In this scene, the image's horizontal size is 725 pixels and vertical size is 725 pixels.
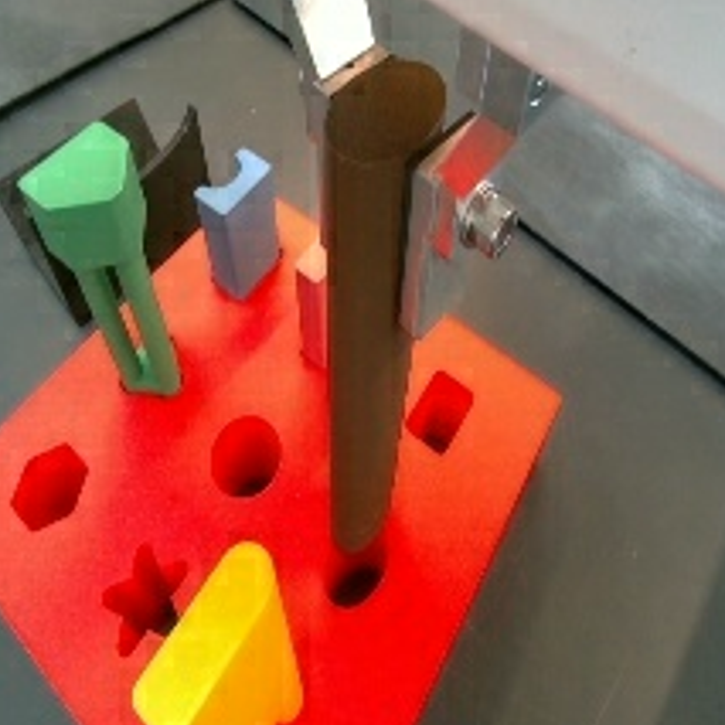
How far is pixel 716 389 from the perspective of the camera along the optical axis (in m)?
0.348

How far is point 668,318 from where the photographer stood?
1.192 ft

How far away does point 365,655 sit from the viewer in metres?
0.223

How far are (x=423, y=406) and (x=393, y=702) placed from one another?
12.0 cm

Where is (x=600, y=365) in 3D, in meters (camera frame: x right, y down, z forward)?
(0.159, 0.002, 0.356)

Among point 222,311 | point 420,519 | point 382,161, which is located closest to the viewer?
point 382,161

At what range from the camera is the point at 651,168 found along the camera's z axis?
373 millimetres

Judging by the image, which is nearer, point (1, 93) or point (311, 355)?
point (311, 355)

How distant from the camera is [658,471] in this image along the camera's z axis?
12.58 inches

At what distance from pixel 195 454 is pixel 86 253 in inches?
3.54

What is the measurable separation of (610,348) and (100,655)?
1.079 ft

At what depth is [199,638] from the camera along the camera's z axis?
0.127m

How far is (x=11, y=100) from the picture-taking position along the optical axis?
18.86 inches

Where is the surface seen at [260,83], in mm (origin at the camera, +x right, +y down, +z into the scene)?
(-98, -201, 511)

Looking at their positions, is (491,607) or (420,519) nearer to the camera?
(420,519)

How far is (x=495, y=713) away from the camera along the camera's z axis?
257mm

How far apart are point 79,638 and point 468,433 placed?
7.55 inches

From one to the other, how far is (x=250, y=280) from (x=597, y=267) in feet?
0.811

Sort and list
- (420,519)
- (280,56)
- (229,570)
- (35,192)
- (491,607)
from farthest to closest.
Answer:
(280,56) → (491,607) → (420,519) → (35,192) → (229,570)

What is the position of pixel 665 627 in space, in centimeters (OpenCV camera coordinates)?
(15.8, 10.4, 27.7)

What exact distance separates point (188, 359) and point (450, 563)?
0.162 metres

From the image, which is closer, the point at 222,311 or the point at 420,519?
the point at 420,519

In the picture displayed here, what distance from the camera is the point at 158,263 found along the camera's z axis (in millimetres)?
397
